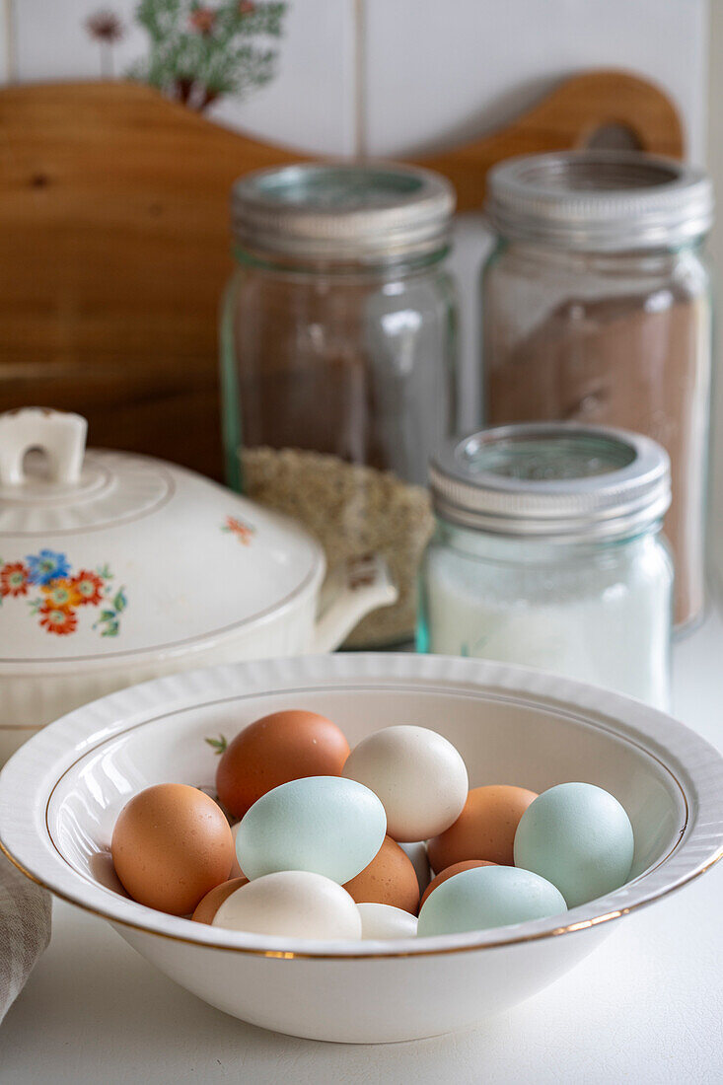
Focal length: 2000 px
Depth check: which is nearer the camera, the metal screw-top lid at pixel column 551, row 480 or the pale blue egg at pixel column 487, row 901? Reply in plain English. Of the metal screw-top lid at pixel column 551, row 480 and the pale blue egg at pixel column 487, row 901, the camera is closer to the pale blue egg.
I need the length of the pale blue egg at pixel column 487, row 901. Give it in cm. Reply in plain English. Judging from the image, the pale blue egg at pixel column 487, row 901 is about 4.7 cm long.
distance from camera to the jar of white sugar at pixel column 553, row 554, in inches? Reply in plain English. The distance between the lens and the jar of white sugar at pixel column 553, row 554 is 34.3 in.
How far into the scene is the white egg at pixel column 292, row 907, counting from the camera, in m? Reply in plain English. The white egg at pixel column 292, row 907 appears at a camera distance of 0.655 m.
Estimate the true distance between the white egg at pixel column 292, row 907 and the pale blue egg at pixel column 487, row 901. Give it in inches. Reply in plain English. Taking depth into account, the white egg at pixel column 292, row 907 and the pale blue egg at pixel column 487, row 901 are 2.6 in apart.
